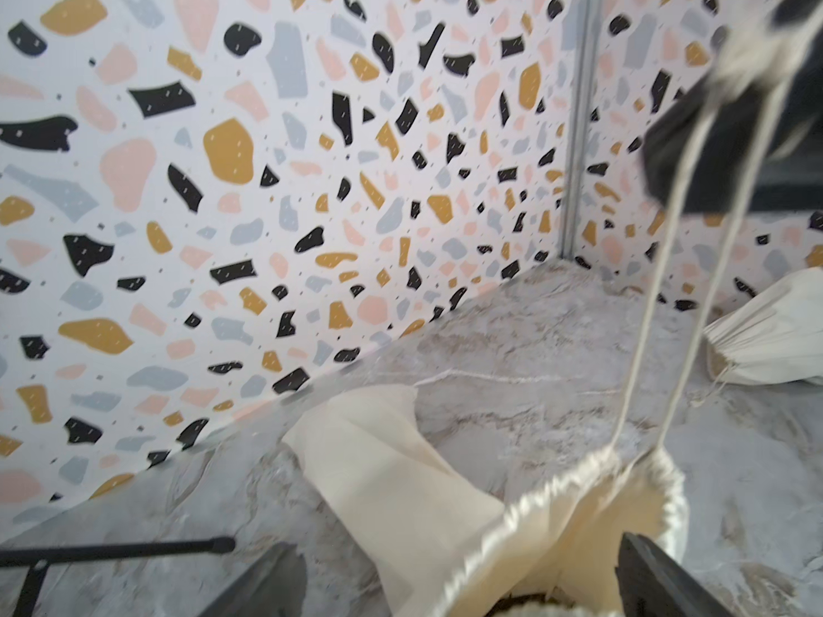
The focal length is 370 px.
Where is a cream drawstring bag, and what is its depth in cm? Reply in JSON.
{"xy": [808, 332], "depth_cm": 49.6}
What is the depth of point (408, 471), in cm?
39.3
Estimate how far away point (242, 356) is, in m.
0.536
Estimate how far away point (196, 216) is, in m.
0.436
